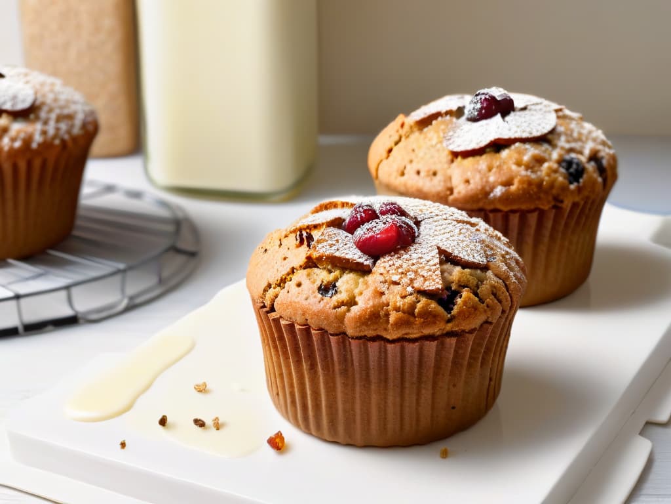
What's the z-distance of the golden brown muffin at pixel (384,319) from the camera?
14.5 inches

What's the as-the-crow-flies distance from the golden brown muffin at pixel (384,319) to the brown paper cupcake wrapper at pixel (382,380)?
0.8 inches

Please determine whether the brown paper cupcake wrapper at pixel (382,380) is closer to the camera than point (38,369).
yes

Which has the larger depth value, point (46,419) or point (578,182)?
point (578,182)

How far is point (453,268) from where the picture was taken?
15.1 inches

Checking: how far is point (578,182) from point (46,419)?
7.6 inches

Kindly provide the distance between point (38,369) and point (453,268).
6.3 inches

